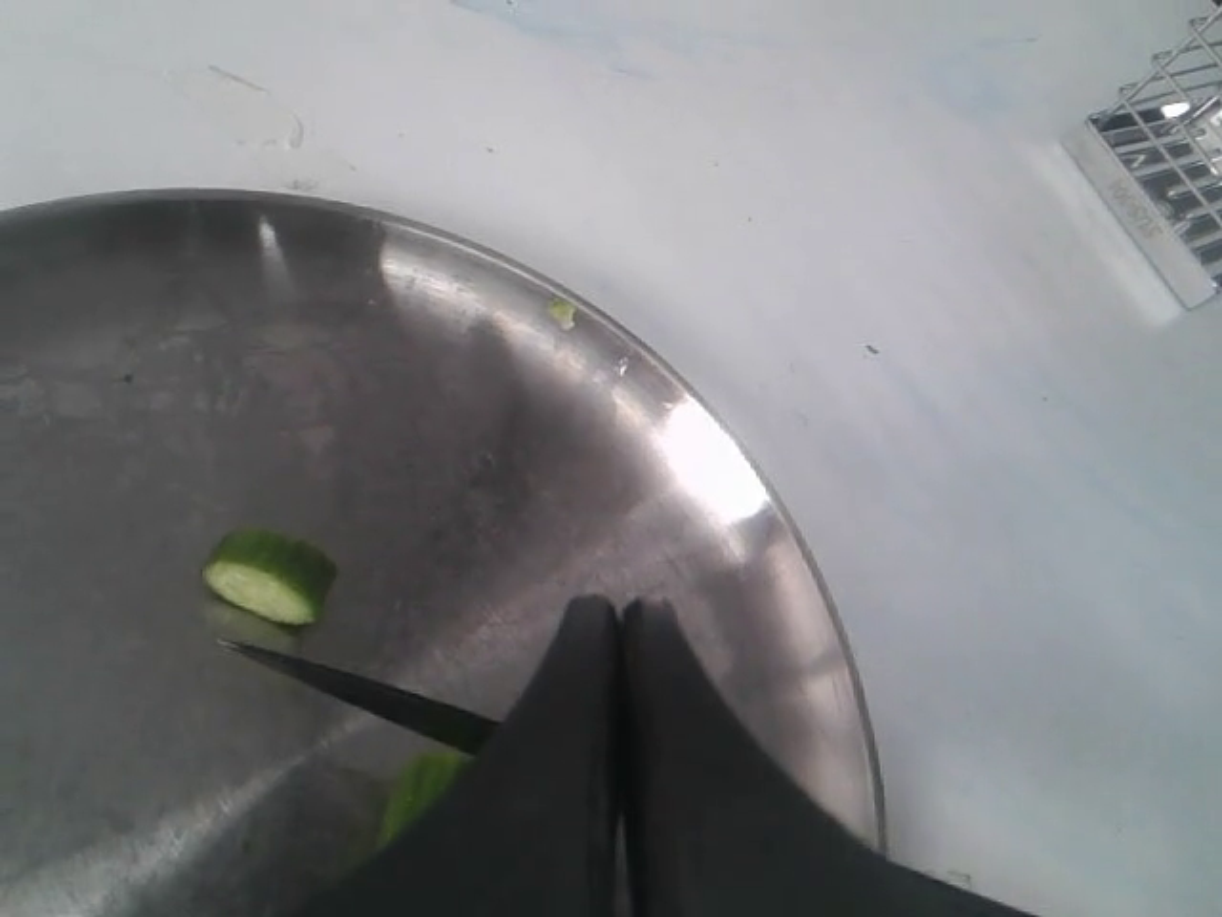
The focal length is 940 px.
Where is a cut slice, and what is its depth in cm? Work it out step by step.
Pixel: (270, 579)
Edge pixels: (215, 549), (325, 599)
Size in the image = √((325 − 215)² + (599 − 549)²) = 121 px
True size ≈ 2.4 cm
Distance from the camera = focal length × true size ÷ size in the image = 940 × 2.4 ÷ 121 = 18.6 cm
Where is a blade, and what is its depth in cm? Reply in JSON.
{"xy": [365, 694], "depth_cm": 21.0}
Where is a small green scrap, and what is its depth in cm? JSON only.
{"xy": [564, 312], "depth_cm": 26.9}
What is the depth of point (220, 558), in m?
0.195
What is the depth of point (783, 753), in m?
0.236
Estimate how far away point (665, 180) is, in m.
0.334
